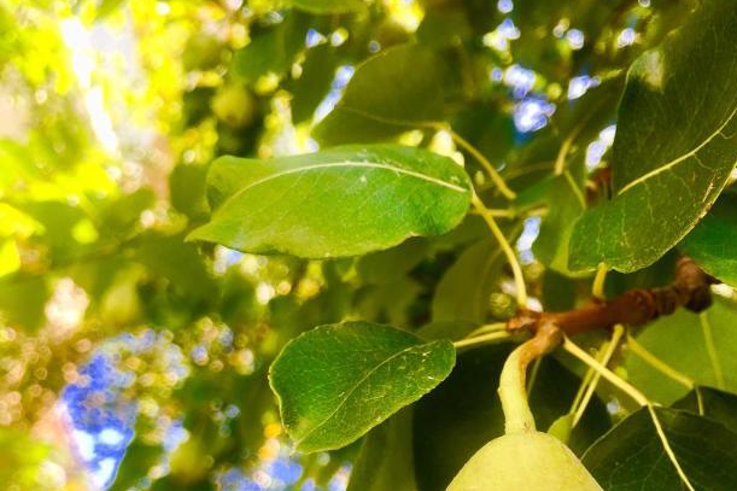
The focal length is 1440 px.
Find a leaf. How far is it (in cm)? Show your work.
Pixel: (333, 200)
Opposite edges: (193, 232), (471, 191)
Span in pixels = √((471 - 193)² + (232 - 191)²) = 281 px
Physical span ≈ 6.4 cm
Distance = focal length · physical span / span in pixels = 1440 · 6.4 / 281 = 32.8 cm
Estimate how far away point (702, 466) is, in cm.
36.0
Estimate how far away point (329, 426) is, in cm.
30.1
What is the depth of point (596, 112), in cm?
43.3
